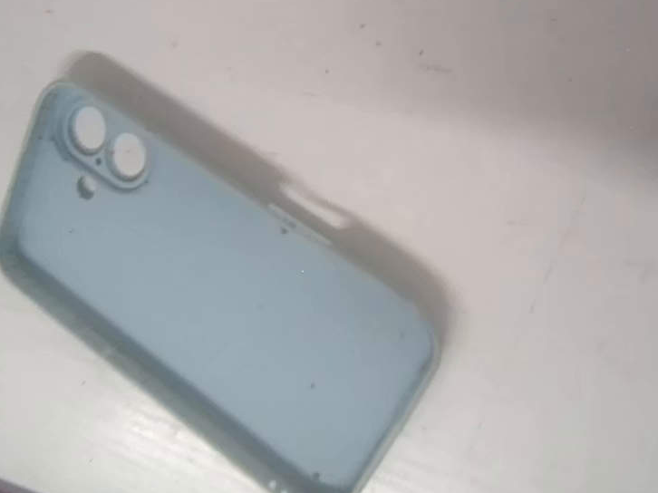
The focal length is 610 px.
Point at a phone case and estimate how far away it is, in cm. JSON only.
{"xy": [276, 345], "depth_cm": 19.5}
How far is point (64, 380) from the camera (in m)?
0.228
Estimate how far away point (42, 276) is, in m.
0.226
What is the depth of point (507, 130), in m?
0.165
